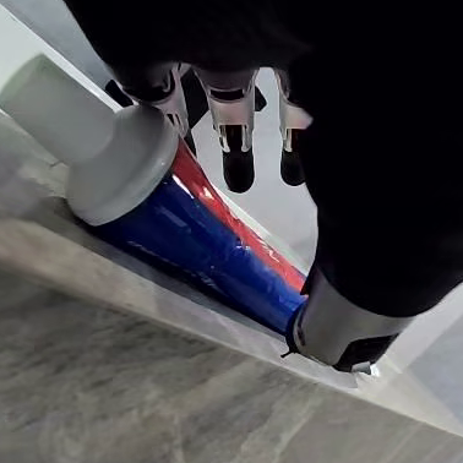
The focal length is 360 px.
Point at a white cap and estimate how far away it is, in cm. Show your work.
Position in the image: (47, 102)
Edges: (35, 137), (80, 86)
Size in the image = √((80 − 35)² + (137 − 86)²) = 68 px
True size ≈ 1.7 cm
Distance = focal length × true size / size in the image = 360 × 1.7 / 68 = 9.0 cm
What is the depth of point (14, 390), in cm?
6.6
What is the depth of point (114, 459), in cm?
9.2
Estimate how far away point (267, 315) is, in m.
0.139
